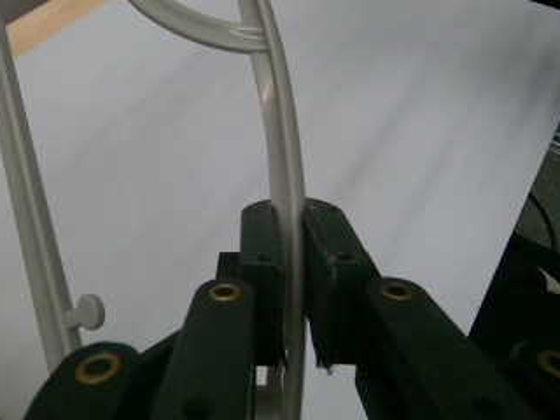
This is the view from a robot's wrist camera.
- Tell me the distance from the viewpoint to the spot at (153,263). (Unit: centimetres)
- 27.7 cm.
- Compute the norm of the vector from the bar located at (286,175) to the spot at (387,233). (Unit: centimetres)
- 21.7 cm.
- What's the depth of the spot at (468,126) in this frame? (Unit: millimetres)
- 365 mm.
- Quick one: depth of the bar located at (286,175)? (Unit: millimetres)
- 103 mm.
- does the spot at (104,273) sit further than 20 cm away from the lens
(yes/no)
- Yes.
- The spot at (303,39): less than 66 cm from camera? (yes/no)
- Yes.
